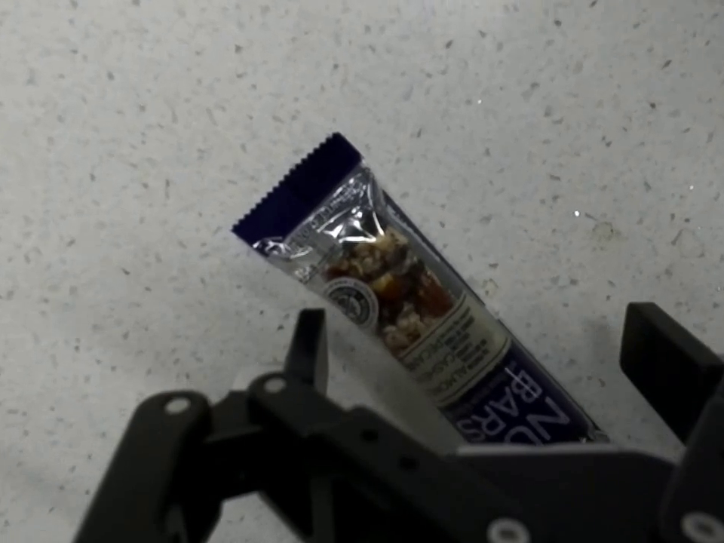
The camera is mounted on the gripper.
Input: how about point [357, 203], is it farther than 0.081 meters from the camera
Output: yep
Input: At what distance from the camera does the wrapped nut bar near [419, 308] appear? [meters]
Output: Depth: 0.178 meters.
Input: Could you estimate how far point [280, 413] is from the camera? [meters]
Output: 0.102 meters or so.
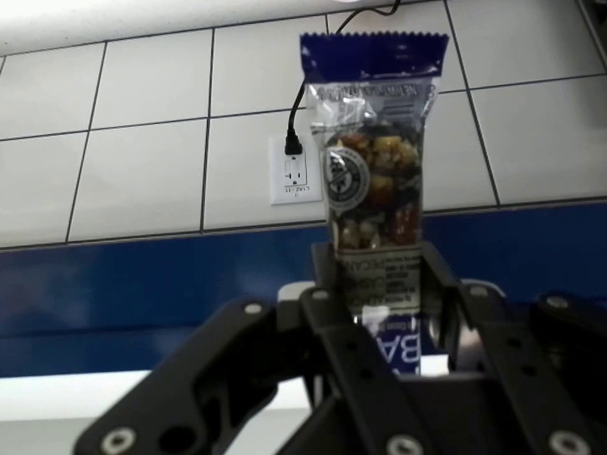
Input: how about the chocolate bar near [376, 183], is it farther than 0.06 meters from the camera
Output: yep
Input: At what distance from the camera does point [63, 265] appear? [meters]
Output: Depth: 0.260 meters.
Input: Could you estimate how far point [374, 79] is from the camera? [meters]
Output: 0.137 meters or so.
